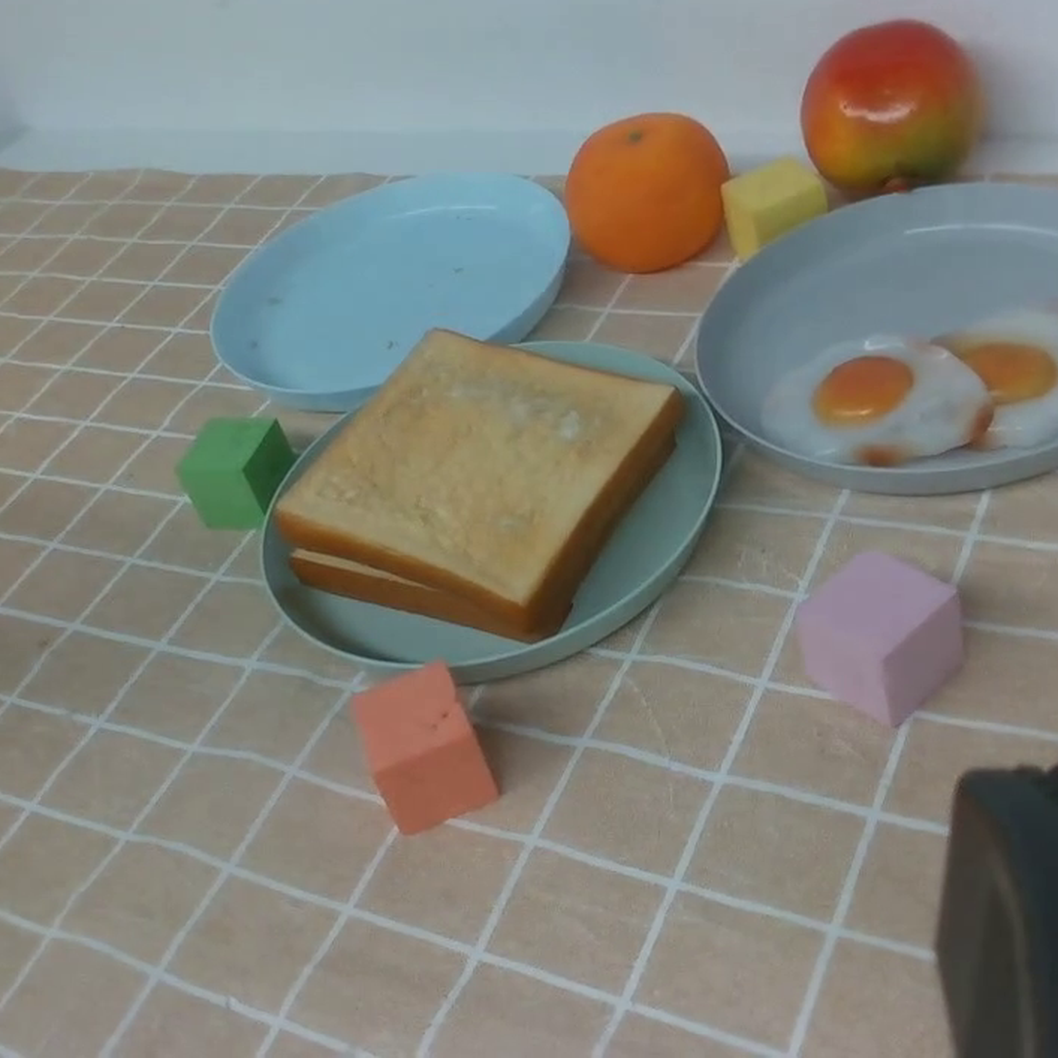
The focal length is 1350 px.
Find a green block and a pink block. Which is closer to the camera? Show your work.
Green block: pixel (237, 461), depth ≈ 56.4 cm
Pink block: pixel (882, 633), depth ≈ 40.4 cm
Compare the depths: 40.4 < 56.4
Answer: pink block
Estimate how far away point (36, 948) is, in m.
0.449
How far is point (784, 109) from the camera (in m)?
0.689
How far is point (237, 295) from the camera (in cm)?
70.4
